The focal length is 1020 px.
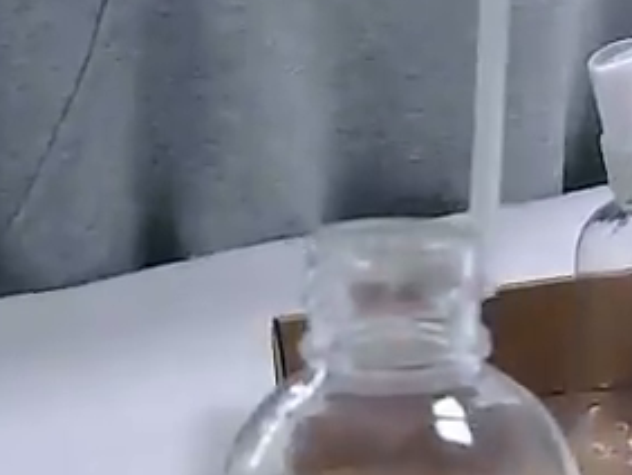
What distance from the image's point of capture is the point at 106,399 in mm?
338

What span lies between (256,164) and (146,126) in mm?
46

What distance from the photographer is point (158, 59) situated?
369 millimetres

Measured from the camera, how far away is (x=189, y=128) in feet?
1.274

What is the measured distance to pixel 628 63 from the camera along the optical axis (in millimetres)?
238

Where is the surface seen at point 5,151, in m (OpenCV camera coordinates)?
(-0.106, -0.029, 0.355)

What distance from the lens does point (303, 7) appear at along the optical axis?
14.79 inches

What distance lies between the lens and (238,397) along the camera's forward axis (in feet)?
1.116

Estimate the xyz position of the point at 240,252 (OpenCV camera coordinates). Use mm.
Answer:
(-30, 6, 403)

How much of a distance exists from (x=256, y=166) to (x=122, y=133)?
56 mm

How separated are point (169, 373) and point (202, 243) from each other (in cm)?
7.4

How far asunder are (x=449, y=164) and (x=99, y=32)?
0.473 feet

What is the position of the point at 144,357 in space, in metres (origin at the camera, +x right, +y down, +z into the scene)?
(-0.060, 0.042, 0.355)

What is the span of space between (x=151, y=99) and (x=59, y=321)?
0.285ft

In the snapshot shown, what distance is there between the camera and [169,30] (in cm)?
36.5

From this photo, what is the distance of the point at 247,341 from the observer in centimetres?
36.1

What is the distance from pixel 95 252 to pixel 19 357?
0.051 meters

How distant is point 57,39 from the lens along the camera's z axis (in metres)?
0.345
